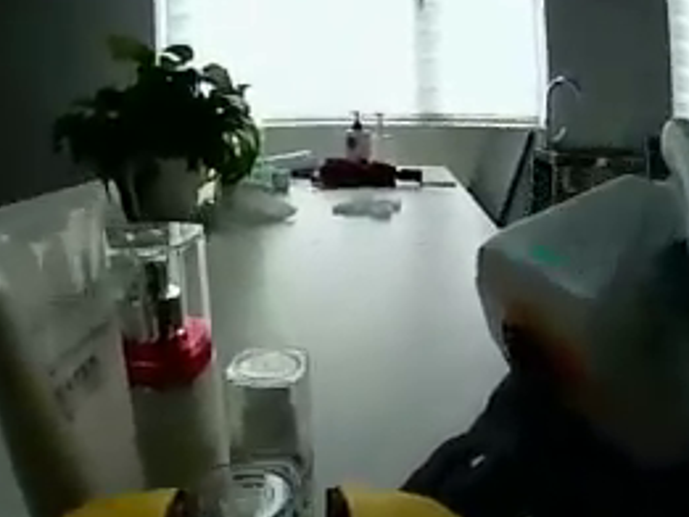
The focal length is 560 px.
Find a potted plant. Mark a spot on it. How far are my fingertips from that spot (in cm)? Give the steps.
Where the fingertips would meet: at (252, 449), depth ≈ 12.4 cm
Potted plant: at (162, 130), depth ≈ 95.4 cm
Forward = object depth - fingertip depth = 95.4 - 12.4 = 83.0 cm
Right of the fingertips ≈ -17.5 cm
Down from the fingertips ≈ -23.3 cm
Distance = √(forward² + right² + down²) = √(83.0² + (-17.5)² + (-23.3)²) = 88.0 cm
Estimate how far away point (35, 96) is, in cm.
257.3
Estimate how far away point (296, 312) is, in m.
0.56
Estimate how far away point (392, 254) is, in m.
0.77
